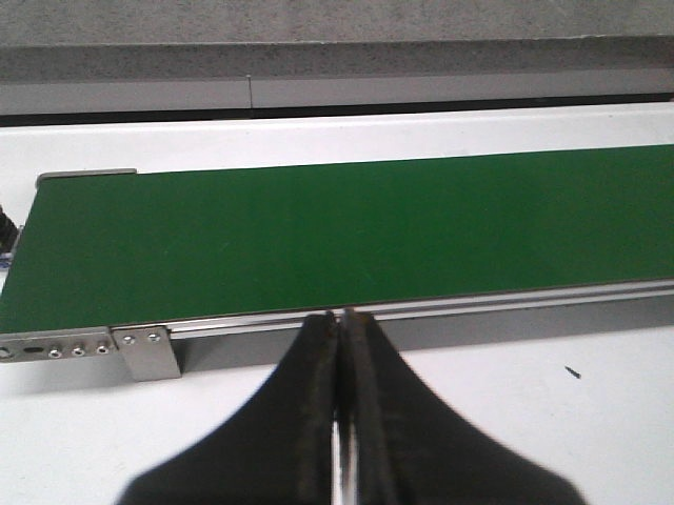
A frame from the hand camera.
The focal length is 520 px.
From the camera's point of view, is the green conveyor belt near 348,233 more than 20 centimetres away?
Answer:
Yes.
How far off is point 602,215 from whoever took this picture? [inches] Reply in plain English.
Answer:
The z-distance from the camera to point 602,215 is 16.6 inches.
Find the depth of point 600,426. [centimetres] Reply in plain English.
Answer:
Point 600,426 has a depth from the camera of 37.5 centimetres.
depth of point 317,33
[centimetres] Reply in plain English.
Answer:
The camera is separated from point 317,33 by 54.9 centimetres.
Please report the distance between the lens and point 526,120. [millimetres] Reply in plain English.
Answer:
Point 526,120 appears at a camera distance of 625 millimetres.
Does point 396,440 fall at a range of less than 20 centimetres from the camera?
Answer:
Yes.
